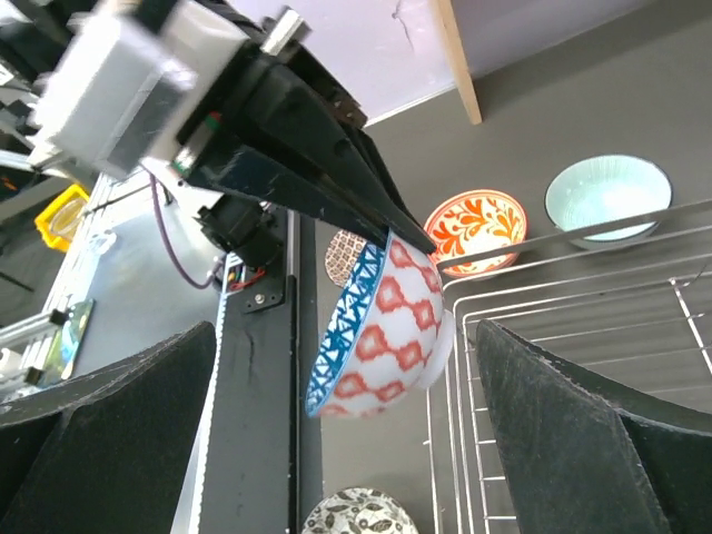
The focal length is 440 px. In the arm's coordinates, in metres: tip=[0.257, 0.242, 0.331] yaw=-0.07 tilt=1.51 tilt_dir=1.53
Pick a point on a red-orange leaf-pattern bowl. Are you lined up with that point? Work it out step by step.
Red-orange leaf-pattern bowl: pixel (483, 219)
Going straight down, the gripper lands at: (490, 488)
Gap right in the picture: about 0.047 m
Gap up in the picture: about 0.282 m
Picture right, in the arm's axes = (cos(yaw), sin(yaw)) = (cos(-0.07), sin(-0.07)) = (0.998, -0.070)
Picture up, in the arm's axes = (-sin(yaw), cos(yaw)) = (0.070, 0.998)
Move = gap right * picture right + gap up * picture up = 0.047 * (0.998, -0.070) + 0.282 * (0.070, 0.998) = (0.067, 0.278) m
New position = tip + move = (0.257, 0.242) + (0.067, 0.278) = (0.324, 0.520) m
Length of the move = sqrt(0.067^2 + 0.278^2) = 0.286 m
Lined up (within 0.02 m)? 0.286 >= 0.02, so no
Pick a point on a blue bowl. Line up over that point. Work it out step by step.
Blue bowl: pixel (369, 258)
Going straight down, the gripper lands at: (490, 488)
Gap right in the picture: about -0.011 m
Gap up in the picture: about 0.075 m
Picture right, in the arm's axes = (cos(yaw), sin(yaw)) = (cos(-0.07), sin(-0.07)) = (0.998, -0.070)
Picture up, in the arm's axes = (-sin(yaw), cos(yaw)) = (0.070, 0.998)
Move = gap right * picture right + gap up * picture up = -0.011 * (0.998, -0.070) + 0.075 * (0.070, 0.998) = (-0.006, 0.076) m
New position = tip + move = (0.257, 0.242) + (-0.006, 0.076) = (0.251, 0.318) m
Length of the move = sqrt((-0.006)^2 + 0.076^2) = 0.076 m
Lined up before moving (within 0.02 m)? 0.076 >= 0.02, so no
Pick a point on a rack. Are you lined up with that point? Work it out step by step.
Rack: pixel (624, 308)
Going straight down, the gripper lands at: (490, 488)
Gap right in the picture: about 0.157 m
Gap up in the picture: about 0.146 m
Picture right, in the arm's axes = (cos(yaw), sin(yaw)) = (cos(-0.07), sin(-0.07)) = (0.998, -0.070)
Picture up, in the arm's axes = (-sin(yaw), cos(yaw)) = (0.070, 0.998)
Move = gap right * picture right + gap up * picture up = 0.157 * (0.998, -0.070) + 0.146 * (0.070, 0.998) = (0.167, 0.135) m
New position = tip + move = (0.257, 0.242) + (0.167, 0.135) = (0.424, 0.377) m
Length of the move = sqrt(0.167^2 + 0.135^2) = 0.215 m
Lined up (within 0.02 m)? 0.215 >= 0.02, so no
